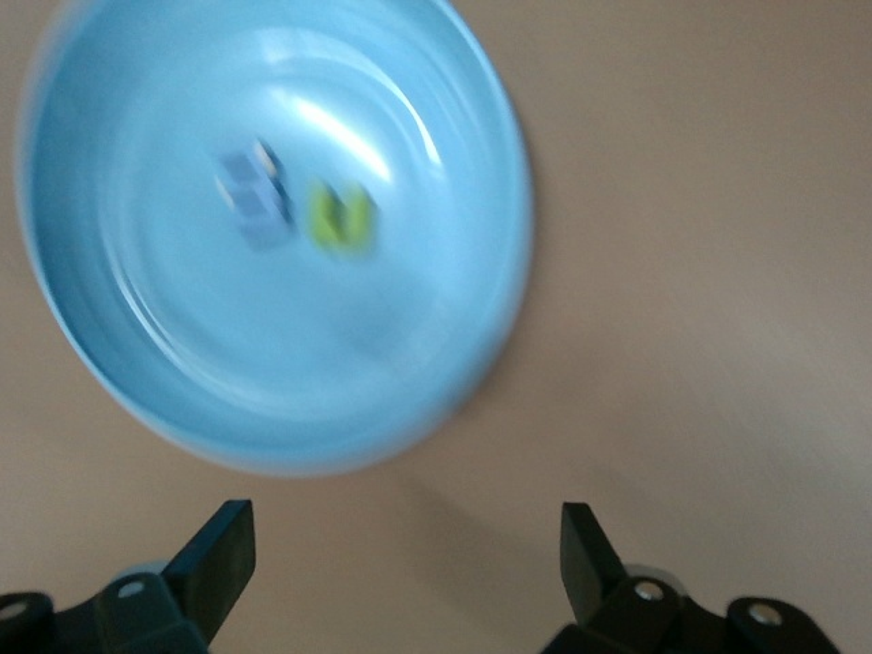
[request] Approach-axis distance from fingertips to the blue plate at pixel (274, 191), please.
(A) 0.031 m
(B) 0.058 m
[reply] (B)
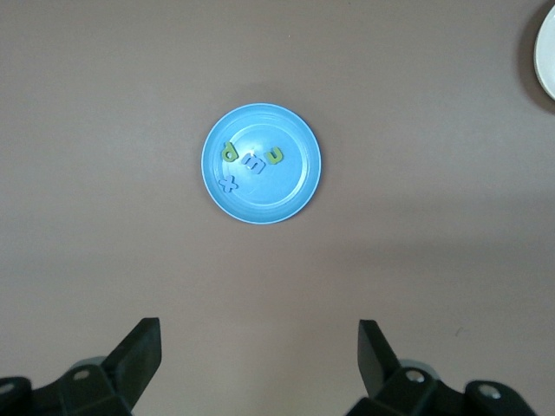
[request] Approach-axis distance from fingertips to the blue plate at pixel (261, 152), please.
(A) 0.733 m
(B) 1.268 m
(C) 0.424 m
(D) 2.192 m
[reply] (C)
